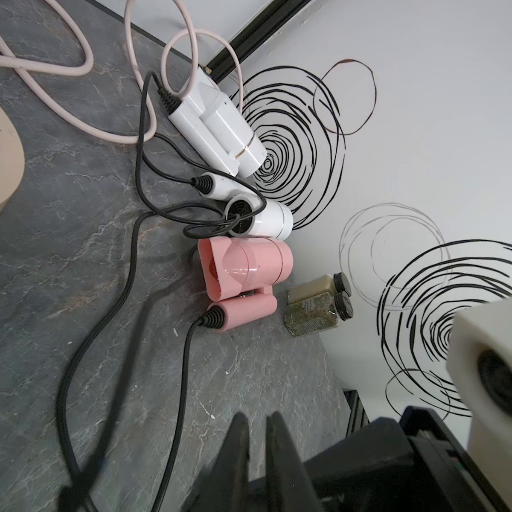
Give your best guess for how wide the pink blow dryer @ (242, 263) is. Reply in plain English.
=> To grasp the pink blow dryer @ (242, 263), the gripper must open about 0.103 meters.
